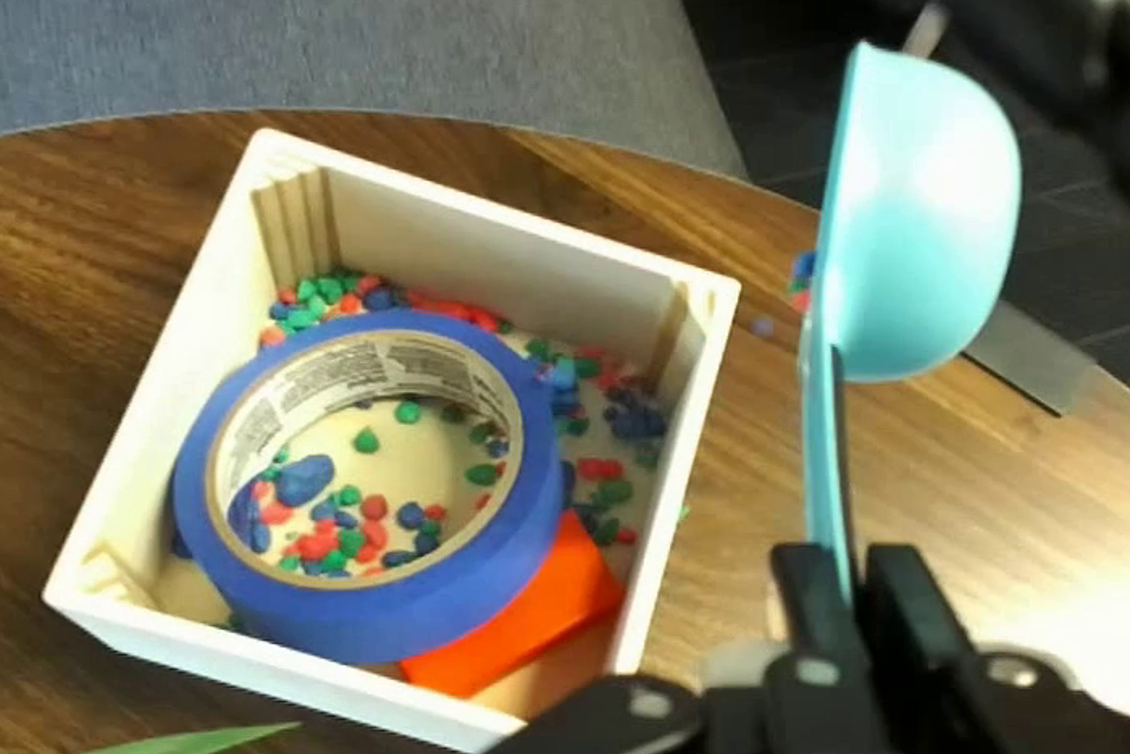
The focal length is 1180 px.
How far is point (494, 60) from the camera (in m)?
1.121
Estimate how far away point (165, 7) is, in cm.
108.1
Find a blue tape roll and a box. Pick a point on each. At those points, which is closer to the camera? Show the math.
Blue tape roll: pixel (399, 612), depth ≈ 27.7 cm
Box: pixel (320, 209), depth ≈ 31.8 cm
Compare the depths: 27.7 < 31.8
Closer: blue tape roll
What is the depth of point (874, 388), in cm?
38.4
